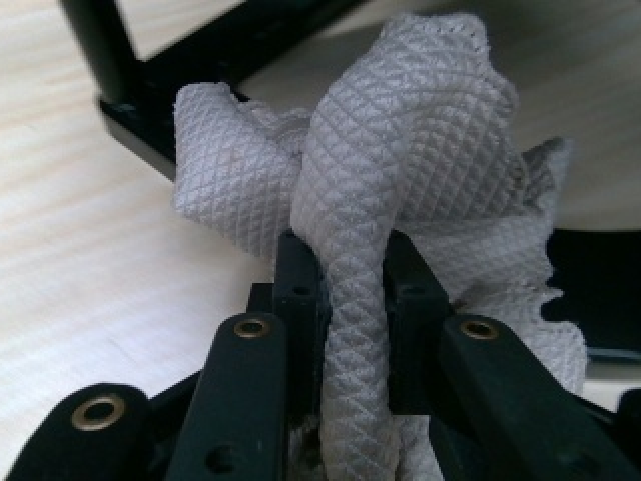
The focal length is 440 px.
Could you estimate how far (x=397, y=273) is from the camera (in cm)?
8.4

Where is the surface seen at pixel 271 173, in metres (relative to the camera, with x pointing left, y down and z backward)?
(0.011, -0.015, -0.100)

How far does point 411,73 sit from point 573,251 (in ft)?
0.238

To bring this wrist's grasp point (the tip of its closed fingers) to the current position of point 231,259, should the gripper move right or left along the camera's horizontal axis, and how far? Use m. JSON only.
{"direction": "left", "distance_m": 0.033}

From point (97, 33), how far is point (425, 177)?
0.108 metres

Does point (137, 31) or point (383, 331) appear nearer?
point (383, 331)

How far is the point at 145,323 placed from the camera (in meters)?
0.121

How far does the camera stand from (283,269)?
86 millimetres

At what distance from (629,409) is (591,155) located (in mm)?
128

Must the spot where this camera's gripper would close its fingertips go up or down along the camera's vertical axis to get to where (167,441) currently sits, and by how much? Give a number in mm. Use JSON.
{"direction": "down", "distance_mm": 22}

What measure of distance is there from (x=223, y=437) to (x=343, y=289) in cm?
4.0

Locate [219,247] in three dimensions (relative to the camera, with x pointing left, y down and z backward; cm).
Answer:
(3.2, 0.2, -13.5)

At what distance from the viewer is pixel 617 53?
0.637 ft

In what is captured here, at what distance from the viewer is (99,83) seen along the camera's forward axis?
14.4 centimetres

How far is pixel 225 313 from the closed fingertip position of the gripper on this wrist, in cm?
3.6

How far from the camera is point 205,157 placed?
4.14 inches

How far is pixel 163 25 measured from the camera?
200 millimetres

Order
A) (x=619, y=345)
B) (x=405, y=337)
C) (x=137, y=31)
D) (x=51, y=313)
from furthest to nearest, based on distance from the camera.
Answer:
(x=137, y=31)
(x=51, y=313)
(x=619, y=345)
(x=405, y=337)

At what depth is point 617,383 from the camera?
0.098 metres

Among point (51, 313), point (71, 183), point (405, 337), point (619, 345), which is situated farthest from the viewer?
point (71, 183)

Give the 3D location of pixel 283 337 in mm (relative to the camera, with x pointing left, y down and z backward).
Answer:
(6, 15, -69)

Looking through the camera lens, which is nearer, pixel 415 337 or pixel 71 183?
pixel 415 337

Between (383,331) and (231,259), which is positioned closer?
(383,331)

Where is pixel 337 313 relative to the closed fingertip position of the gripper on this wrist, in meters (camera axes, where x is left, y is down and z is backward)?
(0.002, 0.006, 0.030)

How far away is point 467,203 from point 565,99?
108 millimetres

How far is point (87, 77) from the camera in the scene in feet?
0.587
